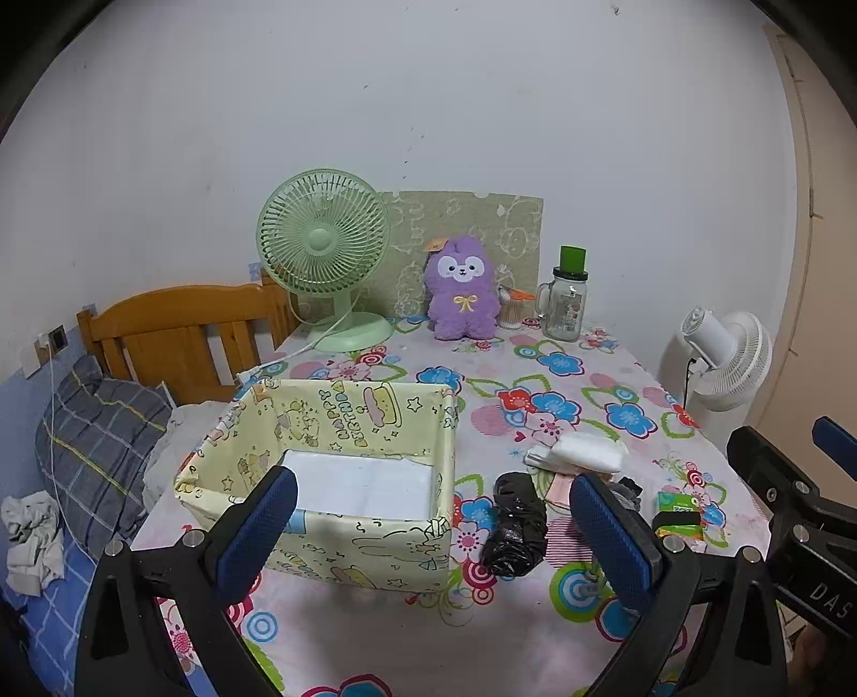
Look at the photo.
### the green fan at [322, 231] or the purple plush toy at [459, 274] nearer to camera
the green fan

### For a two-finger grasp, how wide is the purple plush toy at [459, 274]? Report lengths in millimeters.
~127 millimeters

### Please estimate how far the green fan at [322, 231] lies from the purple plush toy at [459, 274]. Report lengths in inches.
~11 inches

